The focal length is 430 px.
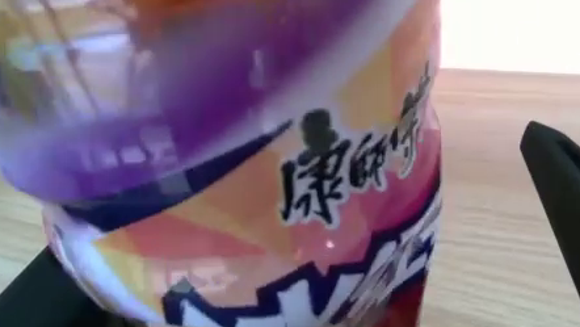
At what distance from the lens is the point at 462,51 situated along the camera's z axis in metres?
0.294

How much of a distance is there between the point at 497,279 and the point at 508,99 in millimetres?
137

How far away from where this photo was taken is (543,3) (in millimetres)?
251

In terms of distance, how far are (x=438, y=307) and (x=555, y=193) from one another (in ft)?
0.295

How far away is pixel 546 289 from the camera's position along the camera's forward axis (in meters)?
0.167

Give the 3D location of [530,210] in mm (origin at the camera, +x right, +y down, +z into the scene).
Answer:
(117, 23, 198)

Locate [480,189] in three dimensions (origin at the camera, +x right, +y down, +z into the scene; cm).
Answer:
(9.8, 1.4, 21.3)

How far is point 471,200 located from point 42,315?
0.191m

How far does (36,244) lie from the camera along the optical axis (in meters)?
0.246

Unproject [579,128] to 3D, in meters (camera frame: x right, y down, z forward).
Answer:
(0.170, -0.021, 0.236)

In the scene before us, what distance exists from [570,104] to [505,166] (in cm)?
7.6

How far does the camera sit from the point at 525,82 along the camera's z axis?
27.6 centimetres

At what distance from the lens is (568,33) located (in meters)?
0.257

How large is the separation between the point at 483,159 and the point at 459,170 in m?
0.016

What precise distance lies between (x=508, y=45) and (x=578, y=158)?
21.5 centimetres

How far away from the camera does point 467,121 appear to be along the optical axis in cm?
25.4

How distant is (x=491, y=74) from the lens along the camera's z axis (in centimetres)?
28.9

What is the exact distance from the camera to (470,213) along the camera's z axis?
8.00 inches
